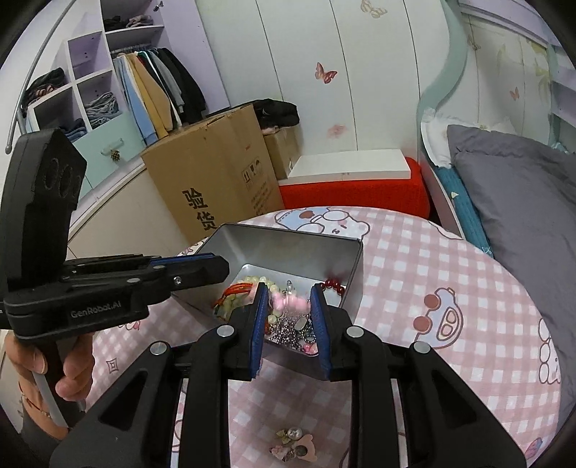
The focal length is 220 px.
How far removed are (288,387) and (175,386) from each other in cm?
11.8

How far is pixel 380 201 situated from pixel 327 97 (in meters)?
0.646

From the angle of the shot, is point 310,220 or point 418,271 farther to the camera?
point 310,220

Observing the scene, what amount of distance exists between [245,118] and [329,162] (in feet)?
1.774

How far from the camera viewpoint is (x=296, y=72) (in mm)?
994

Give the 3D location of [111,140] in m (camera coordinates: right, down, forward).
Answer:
(-0.794, -0.423, 0.704)

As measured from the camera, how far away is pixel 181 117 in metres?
1.019

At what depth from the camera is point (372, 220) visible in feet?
0.854

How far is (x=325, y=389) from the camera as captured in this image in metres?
0.138

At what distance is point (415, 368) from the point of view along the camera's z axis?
0.179 feet

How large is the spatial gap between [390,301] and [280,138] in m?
1.037

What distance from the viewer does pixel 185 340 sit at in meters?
0.199

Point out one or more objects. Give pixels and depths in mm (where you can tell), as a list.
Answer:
- blurred pink bunny charm (288,302)
- grey metal box (288,245): 199 mm
- cardboard box (216,173): 736 mm

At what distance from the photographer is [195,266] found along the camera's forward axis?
4.96 inches

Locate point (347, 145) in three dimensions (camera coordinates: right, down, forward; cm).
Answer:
(36.2, -52.9, 121.7)

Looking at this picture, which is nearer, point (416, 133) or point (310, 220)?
point (310, 220)

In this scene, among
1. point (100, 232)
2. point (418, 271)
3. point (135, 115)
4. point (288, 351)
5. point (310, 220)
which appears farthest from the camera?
point (135, 115)

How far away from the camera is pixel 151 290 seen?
0.089 m
